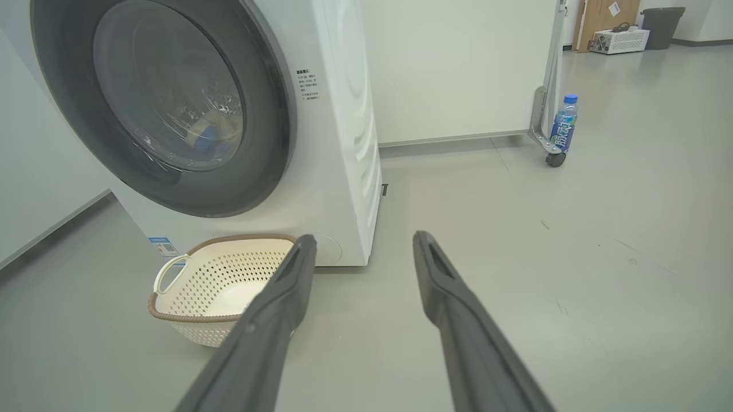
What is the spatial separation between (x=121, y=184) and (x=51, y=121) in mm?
943

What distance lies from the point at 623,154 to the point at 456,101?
669mm

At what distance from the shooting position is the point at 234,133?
26.08 inches

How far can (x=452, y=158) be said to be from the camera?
1232mm

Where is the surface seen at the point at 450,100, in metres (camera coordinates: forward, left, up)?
(1.111, -0.332, 0.501)

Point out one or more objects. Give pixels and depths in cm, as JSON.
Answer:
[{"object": "bottle", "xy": [564, 123], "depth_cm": 103.8}, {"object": "castor", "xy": [554, 158], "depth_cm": 102.5}]

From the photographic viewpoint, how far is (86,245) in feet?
3.595

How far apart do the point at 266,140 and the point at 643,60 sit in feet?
10.569

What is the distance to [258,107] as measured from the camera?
1.548 feet

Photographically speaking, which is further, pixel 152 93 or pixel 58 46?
pixel 152 93

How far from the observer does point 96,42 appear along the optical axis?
485mm

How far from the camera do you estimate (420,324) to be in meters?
0.610

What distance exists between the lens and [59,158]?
1.174m

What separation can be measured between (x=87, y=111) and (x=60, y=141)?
1011 millimetres

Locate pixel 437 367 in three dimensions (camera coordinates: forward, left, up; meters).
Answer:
(0.532, -0.136, -0.266)

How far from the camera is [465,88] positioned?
3.532 feet

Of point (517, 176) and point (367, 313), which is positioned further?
point (517, 176)

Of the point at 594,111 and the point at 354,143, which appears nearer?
the point at 354,143
